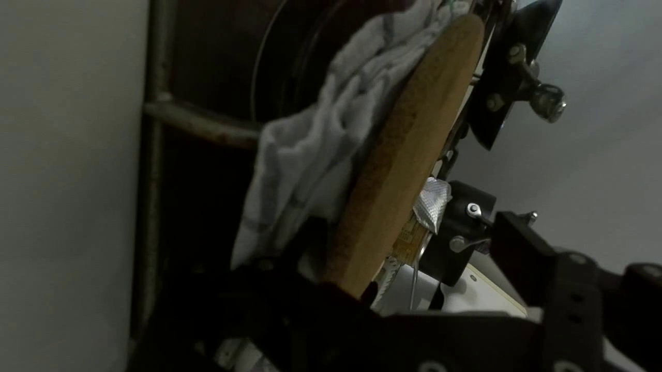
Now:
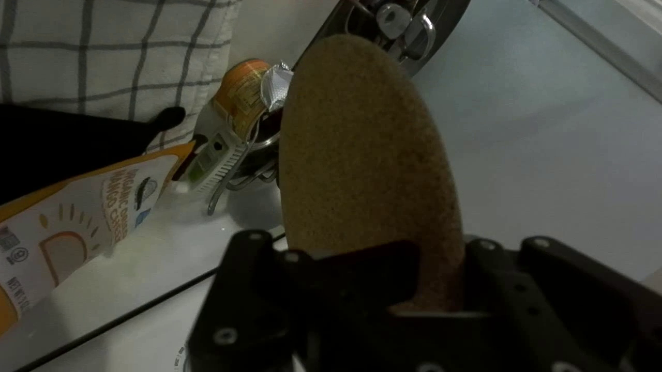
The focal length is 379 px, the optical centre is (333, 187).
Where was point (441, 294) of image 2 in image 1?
on the gripper
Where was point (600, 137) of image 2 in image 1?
out of view
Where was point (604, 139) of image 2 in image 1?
out of view
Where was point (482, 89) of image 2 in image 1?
[584, 88]
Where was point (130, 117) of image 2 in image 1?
hidden
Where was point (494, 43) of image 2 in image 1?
[580, 38]
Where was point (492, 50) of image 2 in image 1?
[580, 46]
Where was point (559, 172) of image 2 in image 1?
out of view
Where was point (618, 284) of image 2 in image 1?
on the gripper
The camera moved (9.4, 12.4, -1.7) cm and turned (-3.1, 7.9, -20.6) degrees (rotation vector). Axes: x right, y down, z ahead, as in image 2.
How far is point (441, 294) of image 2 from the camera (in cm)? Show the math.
In image 1: it moves with the camera, so can't triangulate
Depth by eye ~ 11.8 cm
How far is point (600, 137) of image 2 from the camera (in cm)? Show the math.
In image 1: out of view, so can't triangulate
Depth by eye ~ 64.4 cm
